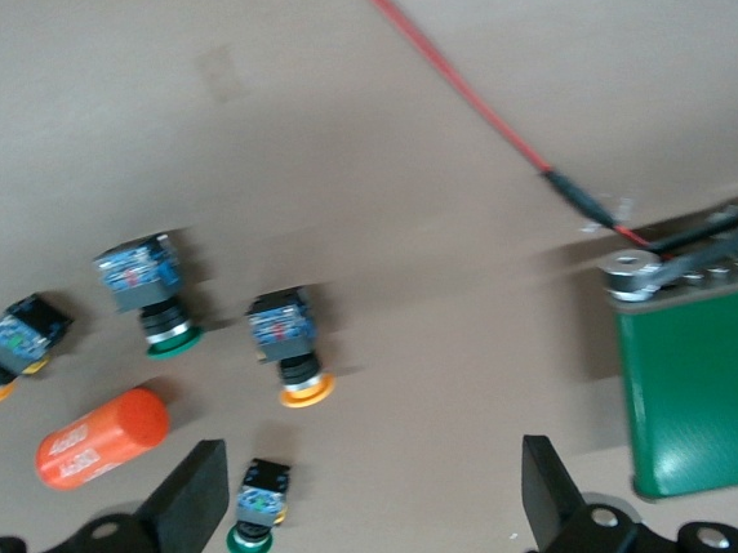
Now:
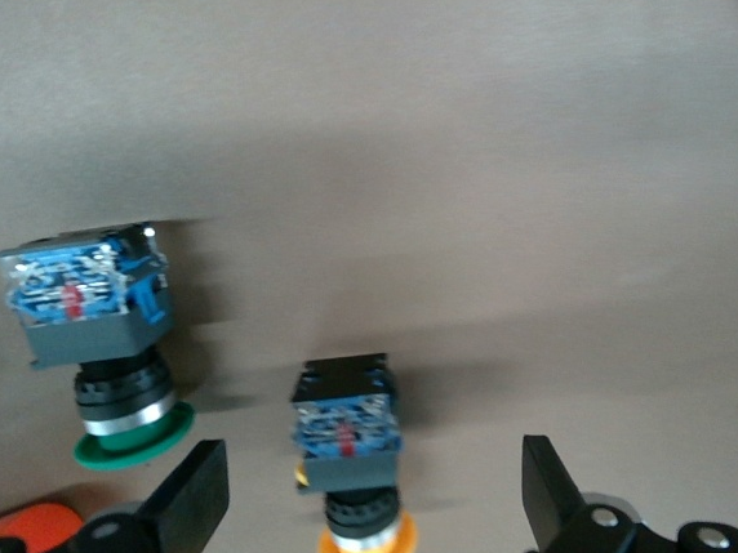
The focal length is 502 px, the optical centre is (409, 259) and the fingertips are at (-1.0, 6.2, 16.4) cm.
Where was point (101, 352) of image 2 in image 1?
[149, 301]
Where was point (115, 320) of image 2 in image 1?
[152, 284]
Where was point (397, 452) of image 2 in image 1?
[308, 336]
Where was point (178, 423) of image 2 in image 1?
[194, 335]
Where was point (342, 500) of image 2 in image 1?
[286, 365]
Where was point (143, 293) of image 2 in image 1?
[163, 270]
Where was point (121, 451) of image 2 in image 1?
[167, 349]
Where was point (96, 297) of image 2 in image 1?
[141, 274]
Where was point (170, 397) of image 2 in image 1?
[188, 322]
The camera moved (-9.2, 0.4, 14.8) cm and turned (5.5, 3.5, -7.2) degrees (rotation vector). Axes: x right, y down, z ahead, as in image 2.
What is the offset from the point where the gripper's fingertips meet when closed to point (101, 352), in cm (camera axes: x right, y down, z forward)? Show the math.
In image 1: (149, 301)
Lens distortion: small, but there's too little parallax to triangulate reliably
Depth ≈ 15.9 cm
Right of the camera ≈ -9.9 cm
Down from the camera ≈ 3.0 cm
From the fingertips = (right, down, depth) − fingertips = (-9.9, 3.0, 15.9) − (-1.0, 6.2, 16.4) = (-8.9, -3.2, -0.5) cm
If I closed now, would that point be between the fingertips? no
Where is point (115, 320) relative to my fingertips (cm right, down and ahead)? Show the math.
In image 1: (152, 284)
Lens distortion: small, but there's too little parallax to triangulate reliably
Depth ≈ 15.7 cm
Right of the camera = (x − centre x) × depth / focal length = (115 − 409) × 15.7 / 502 = -9.2 cm
Down from the camera = (y − centre y) × depth / focal length = (320 − 259) × 15.7 / 502 = 1.9 cm
From the fingertips = (right, down, depth) − fingertips = (-9.2, 1.9, 15.7) − (-1.0, 6.2, 16.4) = (-8.2, -4.3, -0.7) cm
If I closed now, would that point be between the fingertips? no
